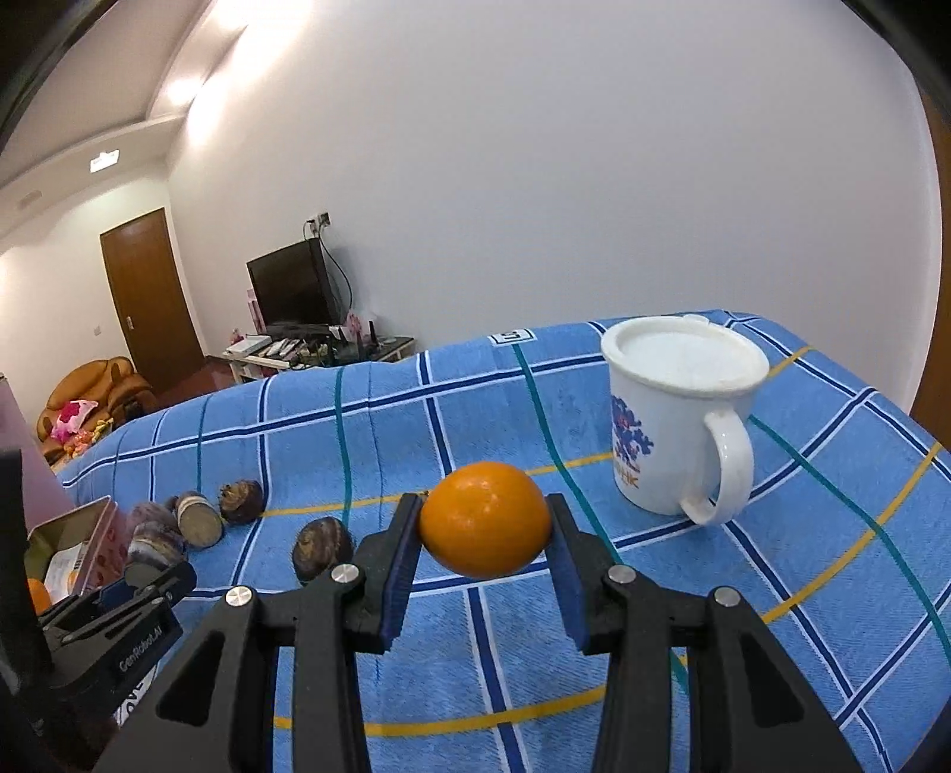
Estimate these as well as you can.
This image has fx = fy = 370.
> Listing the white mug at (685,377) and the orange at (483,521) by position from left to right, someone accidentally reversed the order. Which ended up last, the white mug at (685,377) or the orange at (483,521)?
The orange
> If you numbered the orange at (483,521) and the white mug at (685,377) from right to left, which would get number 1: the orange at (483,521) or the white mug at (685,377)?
The white mug
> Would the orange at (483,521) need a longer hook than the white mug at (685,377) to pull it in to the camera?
No
